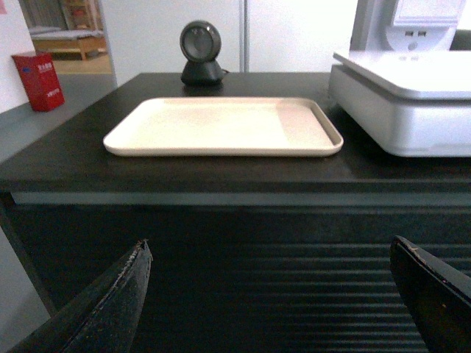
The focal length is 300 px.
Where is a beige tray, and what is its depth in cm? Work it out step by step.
Position in the image: (165, 126)
Endpoints: (115, 126), (333, 126)
Size in the image = 333 − 115 = 218 px
True size ≈ 31.3 cm
Distance from the camera = focal length × true size / size in the image = 300 × 31.3 / 218 = 43.1 cm
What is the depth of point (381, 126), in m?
0.344
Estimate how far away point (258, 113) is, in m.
0.514
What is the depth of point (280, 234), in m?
0.349
